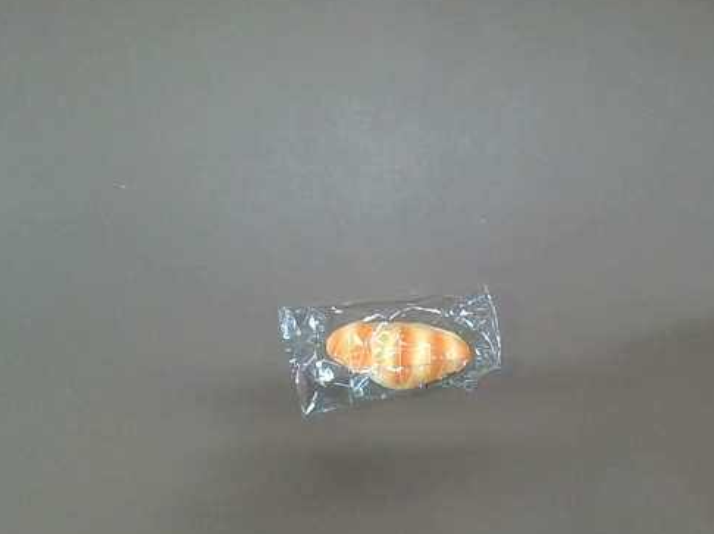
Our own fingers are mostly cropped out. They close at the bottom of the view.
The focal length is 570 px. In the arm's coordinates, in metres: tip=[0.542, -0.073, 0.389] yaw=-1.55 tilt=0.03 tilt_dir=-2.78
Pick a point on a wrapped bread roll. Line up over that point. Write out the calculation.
Wrapped bread roll: pixel (398, 352)
Where the gripper would land: (378, 331)
Offset right in the image ≈ 0.018 m
Offset up in the image ≈ -0.018 m
Image right, in the arm's axes = (cos(yaw), sin(yaw)) = (cos(-1.55), sin(-1.55)) = (0.021, -1.000)
Image up, in the arm's axes = (-sin(yaw), cos(yaw)) = (1.000, 0.021)
Move = offset right × image right + offset up × image up = 0.018 × (0.021, -1.000) + (-0.018) × (1.000, 0.021) = (-0.018, -0.018) m
New position = tip + move = (0.542, -0.073) + (-0.018, -0.018) = (0.524, -0.091) m
Distance to move = √((-0.018)² + (-0.018)²) = 0.025 m
Lined up already (within 0.02 m)? 0.025 ≥ 0.02, so no
